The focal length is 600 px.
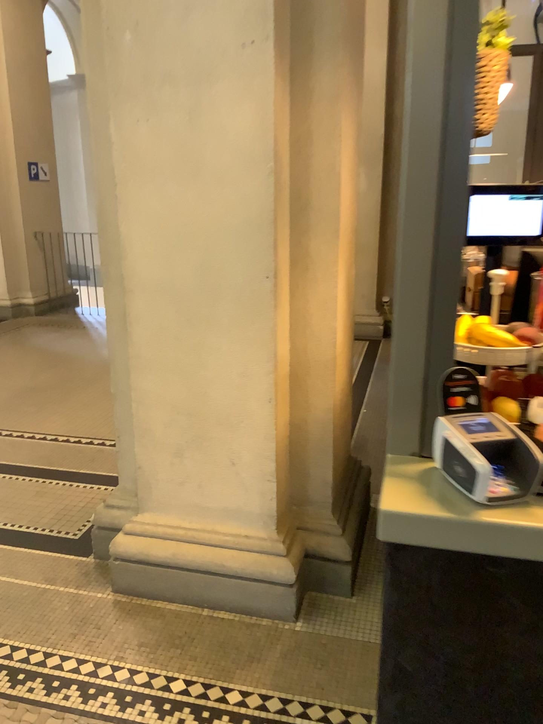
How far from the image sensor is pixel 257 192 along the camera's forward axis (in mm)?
1862

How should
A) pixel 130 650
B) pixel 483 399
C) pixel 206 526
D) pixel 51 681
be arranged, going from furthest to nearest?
pixel 206 526
pixel 130 650
pixel 51 681
pixel 483 399

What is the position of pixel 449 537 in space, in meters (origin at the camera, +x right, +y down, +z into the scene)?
(0.27, 0.27, 0.92)

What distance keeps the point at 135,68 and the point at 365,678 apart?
6.58 feet

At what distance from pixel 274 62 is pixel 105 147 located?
2.20ft

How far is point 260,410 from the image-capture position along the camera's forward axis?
6.74 ft

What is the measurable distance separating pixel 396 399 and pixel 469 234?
1.57ft

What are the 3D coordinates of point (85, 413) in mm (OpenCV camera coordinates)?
(-1291, 365, 4160)

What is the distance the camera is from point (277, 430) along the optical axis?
6.97ft

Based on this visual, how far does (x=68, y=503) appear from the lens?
294 cm

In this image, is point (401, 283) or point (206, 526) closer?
point (401, 283)

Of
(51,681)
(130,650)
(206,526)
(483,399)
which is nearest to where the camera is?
(483,399)

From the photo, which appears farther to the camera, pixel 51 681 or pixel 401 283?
pixel 51 681

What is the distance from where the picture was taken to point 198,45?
1785 mm

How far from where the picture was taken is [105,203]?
220 centimetres

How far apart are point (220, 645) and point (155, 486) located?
60cm

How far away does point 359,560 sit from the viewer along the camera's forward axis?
2.39 metres

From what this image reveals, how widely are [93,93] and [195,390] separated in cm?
110

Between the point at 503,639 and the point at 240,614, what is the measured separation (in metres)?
1.22

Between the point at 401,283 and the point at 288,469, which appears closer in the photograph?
the point at 401,283

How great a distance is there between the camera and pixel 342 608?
2225mm

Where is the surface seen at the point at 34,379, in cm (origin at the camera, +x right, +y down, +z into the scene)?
(-190, 15, 483)

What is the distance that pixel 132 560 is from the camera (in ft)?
7.38
